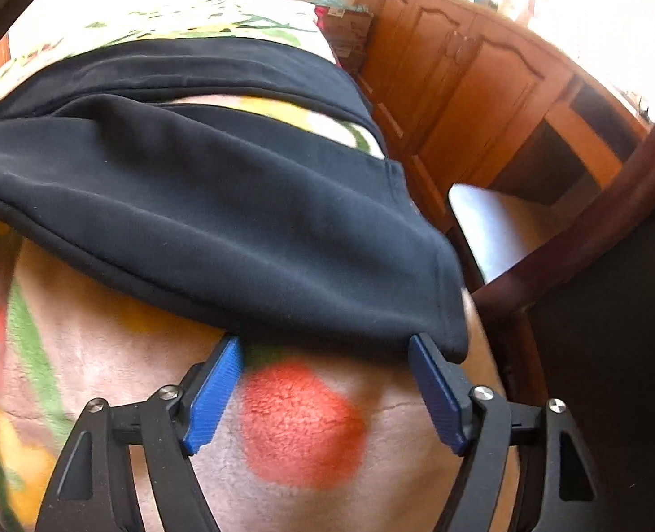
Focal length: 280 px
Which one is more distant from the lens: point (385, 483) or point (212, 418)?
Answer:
I think point (385, 483).
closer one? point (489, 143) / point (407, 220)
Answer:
Point (407, 220), it seems.
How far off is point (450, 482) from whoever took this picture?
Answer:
The depth is 0.106 metres.
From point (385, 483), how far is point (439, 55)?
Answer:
Straight line: 1.077 metres.
